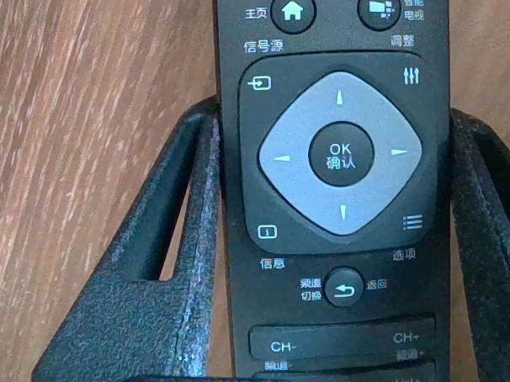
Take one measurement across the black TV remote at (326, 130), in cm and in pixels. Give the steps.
True size ~ 4.2 cm
Edges: (222, 133), (448, 128)
Apparent size = sqrt((448 - 222)**2 + (133 - 128)**2) = 226 px
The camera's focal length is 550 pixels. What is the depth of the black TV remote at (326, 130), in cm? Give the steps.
Distance from the camera = focal length * true size / apparent size = 550 * 4.2 / 226 = 10.2 cm
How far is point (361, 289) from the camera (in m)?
0.104
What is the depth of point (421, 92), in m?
0.103
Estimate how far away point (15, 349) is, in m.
0.157
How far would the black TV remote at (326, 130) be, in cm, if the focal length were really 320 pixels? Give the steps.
Distance from the camera = focal length * true size / apparent size = 320 * 4.2 / 226 = 5.9 cm
